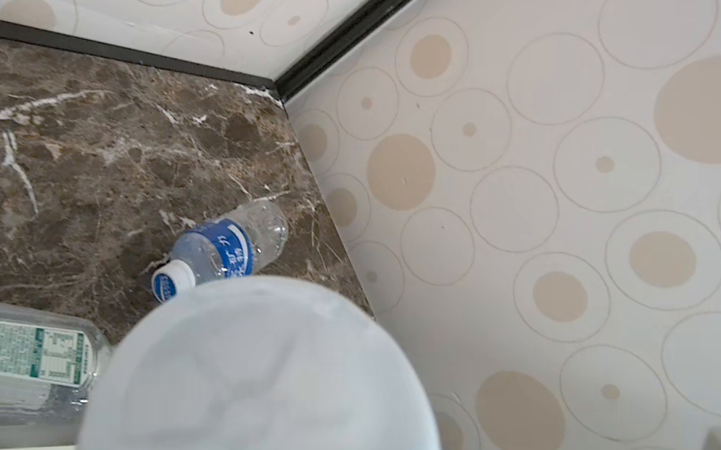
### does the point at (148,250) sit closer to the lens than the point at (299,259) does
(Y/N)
Y

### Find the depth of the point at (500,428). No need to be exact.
724 millimeters

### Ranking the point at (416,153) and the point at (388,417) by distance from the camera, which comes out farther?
The point at (416,153)

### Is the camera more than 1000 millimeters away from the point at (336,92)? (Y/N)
N

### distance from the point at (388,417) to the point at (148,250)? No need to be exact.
402 millimeters

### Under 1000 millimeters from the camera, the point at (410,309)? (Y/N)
Y

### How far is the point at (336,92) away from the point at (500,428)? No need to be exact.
496 millimeters

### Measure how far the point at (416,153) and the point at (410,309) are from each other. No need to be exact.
213 millimeters

